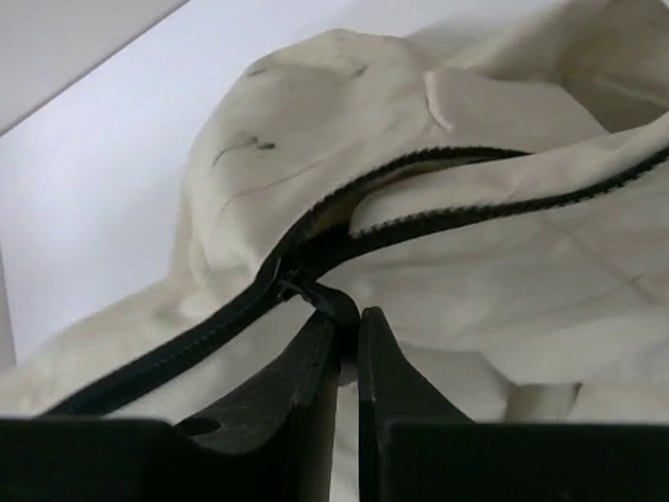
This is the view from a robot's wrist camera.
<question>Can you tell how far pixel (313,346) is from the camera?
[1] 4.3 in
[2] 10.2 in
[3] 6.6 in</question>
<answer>1</answer>
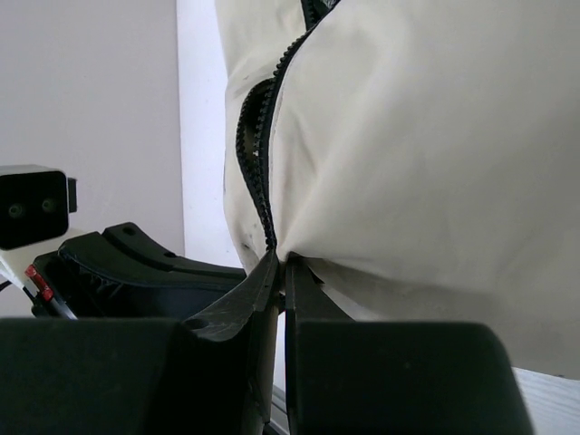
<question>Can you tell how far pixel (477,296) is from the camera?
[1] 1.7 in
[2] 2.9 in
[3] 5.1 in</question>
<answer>3</answer>
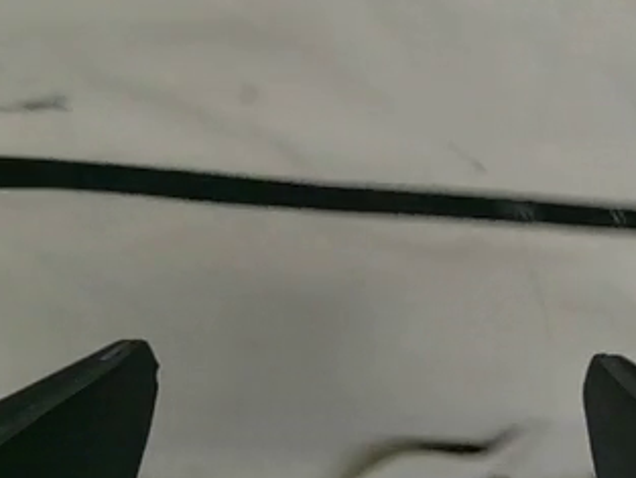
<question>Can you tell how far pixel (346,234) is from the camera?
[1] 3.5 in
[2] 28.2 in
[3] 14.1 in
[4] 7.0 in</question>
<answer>3</answer>
